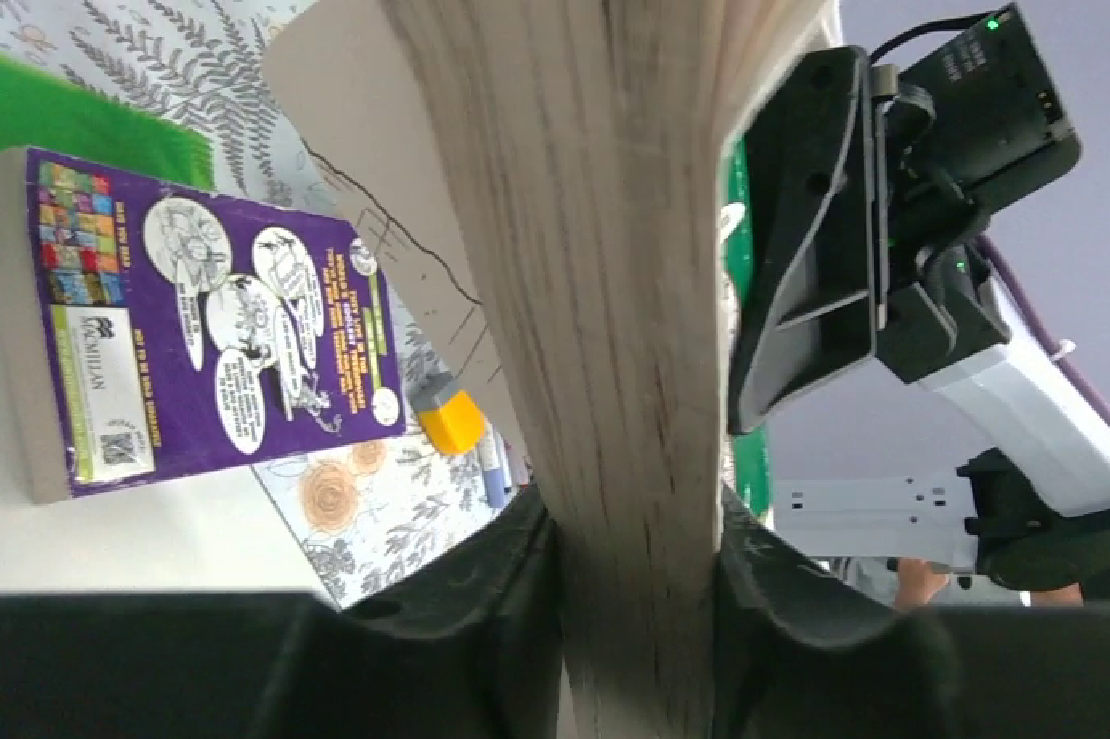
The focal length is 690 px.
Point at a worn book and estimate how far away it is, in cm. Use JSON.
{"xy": [195, 320], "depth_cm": 30.8}
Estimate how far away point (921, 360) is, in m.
0.34
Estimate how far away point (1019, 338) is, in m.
0.37
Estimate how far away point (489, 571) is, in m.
0.09
